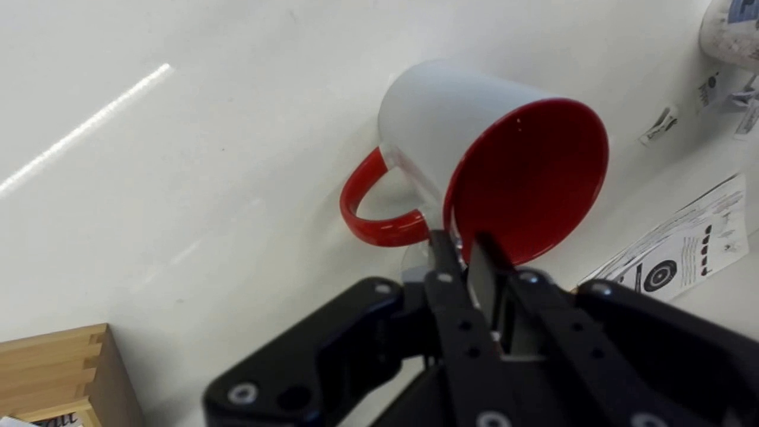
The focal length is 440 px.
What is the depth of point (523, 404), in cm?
8.2
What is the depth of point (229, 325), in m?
0.319
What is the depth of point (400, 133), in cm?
24.4
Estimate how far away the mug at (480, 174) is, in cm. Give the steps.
Real size ~ 12.2 cm
Edge pixels: (380, 144), (590, 207)
Size in the image = sqrt((590 - 380)**2 + (207 - 144)**2) = 219 px
Distance from the camera = focal length * real size / size in the image = 440 * 12.2 / 219 = 24.5 cm
